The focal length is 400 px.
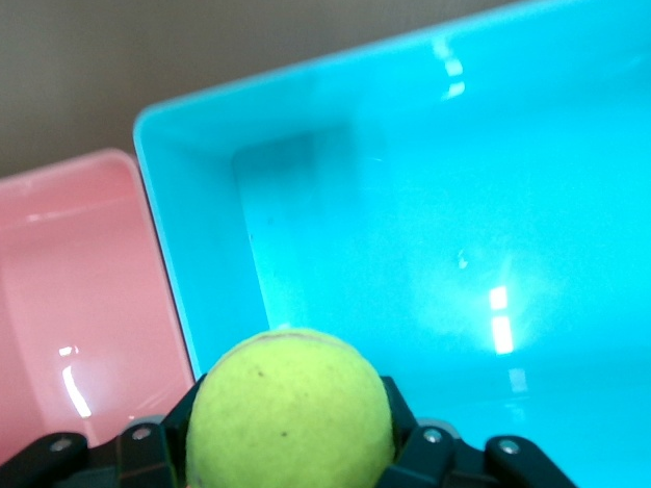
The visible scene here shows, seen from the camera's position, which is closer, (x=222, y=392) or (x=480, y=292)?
(x=222, y=392)

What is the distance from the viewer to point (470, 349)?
30.1 centimetres

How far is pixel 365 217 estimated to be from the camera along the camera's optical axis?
30.1cm

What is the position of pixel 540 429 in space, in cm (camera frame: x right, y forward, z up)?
(15.1, 27.8, -13.0)

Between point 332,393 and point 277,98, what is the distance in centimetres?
15.1

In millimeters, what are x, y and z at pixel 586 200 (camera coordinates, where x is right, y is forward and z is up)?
(180, 275, 30)

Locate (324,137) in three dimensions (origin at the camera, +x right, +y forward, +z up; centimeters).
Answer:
(0.0, 29.7, 7.8)

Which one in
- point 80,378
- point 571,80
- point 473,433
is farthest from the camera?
point 80,378

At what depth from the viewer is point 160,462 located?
0.096 metres

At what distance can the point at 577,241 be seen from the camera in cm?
28.0

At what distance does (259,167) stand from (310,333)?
201 mm

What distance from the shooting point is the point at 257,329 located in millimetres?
300

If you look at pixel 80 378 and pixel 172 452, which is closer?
pixel 172 452

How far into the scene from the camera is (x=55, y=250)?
0.343m

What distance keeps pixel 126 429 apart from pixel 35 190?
30.8 centimetres

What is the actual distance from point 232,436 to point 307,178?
0.727 feet

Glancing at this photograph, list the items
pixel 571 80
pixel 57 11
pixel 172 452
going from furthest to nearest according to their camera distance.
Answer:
1. pixel 57 11
2. pixel 571 80
3. pixel 172 452

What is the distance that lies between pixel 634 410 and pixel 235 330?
28.4 cm

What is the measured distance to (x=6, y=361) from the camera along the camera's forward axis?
36.2 cm

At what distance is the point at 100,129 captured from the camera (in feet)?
1.058

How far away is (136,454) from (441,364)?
250 mm

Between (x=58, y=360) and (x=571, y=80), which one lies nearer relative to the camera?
(x=571, y=80)

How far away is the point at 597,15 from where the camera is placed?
180mm
